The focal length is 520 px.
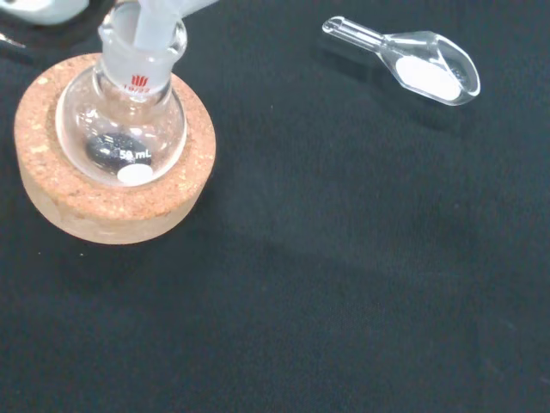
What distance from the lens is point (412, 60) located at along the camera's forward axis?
324 millimetres

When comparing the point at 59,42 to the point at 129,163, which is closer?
the point at 129,163

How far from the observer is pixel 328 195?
0.276m

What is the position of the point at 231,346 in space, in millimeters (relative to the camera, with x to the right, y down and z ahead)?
(-20, 60, 226)

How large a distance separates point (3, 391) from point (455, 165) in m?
0.259

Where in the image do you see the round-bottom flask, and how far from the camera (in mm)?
[121,129], 196 mm

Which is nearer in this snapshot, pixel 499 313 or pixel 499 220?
pixel 499 313

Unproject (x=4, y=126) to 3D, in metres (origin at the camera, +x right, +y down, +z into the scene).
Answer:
(-0.117, -0.035, 0.227)

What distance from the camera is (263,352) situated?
23.0cm

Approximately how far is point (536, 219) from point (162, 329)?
0.237 meters

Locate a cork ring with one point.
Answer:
(112, 206)

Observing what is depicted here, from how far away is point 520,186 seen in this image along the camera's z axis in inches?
13.09

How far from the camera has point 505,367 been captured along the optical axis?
10.81 inches

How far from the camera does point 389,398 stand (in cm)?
24.4

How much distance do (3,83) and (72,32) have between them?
0.044 meters

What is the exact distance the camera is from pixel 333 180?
11.05 inches

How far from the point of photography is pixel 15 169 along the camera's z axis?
0.728 ft

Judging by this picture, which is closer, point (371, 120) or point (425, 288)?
point (425, 288)

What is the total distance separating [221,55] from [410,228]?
0.457 feet
